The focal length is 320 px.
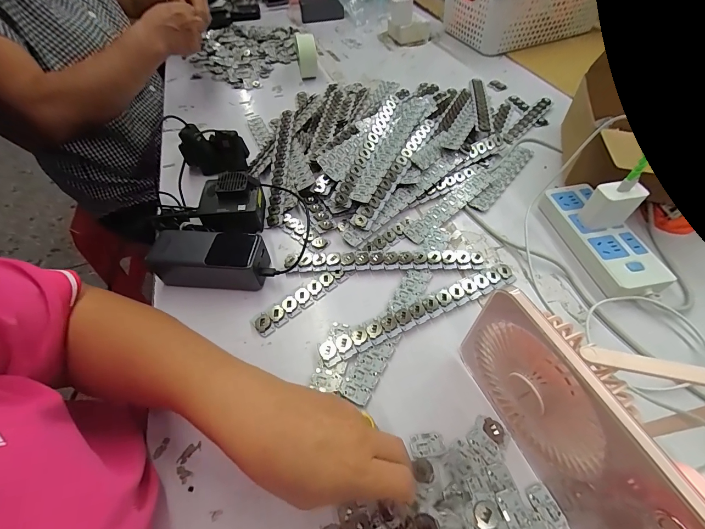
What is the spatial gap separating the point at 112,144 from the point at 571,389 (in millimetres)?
881

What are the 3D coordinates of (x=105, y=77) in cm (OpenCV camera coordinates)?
(-40.2, -30.5, 52.2)

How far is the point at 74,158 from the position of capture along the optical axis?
661 millimetres

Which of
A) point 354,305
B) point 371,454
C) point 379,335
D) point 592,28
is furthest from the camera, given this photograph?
point 592,28

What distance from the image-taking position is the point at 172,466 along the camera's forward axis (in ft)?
0.943

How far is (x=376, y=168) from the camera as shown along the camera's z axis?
0.470 m

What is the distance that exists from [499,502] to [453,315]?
0.170 meters

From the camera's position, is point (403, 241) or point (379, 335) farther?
point (403, 241)

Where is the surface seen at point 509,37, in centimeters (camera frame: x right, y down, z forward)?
(35.9, -52.0, 73.3)

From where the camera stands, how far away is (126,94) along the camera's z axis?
0.519 metres

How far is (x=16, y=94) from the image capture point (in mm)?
511

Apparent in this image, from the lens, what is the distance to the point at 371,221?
0.436 metres

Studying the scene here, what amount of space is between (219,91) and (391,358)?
731 mm

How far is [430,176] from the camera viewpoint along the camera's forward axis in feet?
1.573

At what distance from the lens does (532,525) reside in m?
0.248

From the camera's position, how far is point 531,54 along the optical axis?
0.766 m

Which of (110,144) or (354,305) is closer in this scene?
(354,305)

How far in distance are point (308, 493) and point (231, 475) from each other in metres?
0.119

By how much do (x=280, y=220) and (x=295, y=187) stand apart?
0.057 m

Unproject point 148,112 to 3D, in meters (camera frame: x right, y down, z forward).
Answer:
(-0.449, -0.336, 0.705)

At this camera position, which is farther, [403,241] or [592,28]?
[592,28]

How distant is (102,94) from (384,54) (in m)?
0.649

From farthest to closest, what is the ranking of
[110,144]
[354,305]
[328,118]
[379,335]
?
[110,144] > [328,118] > [354,305] > [379,335]
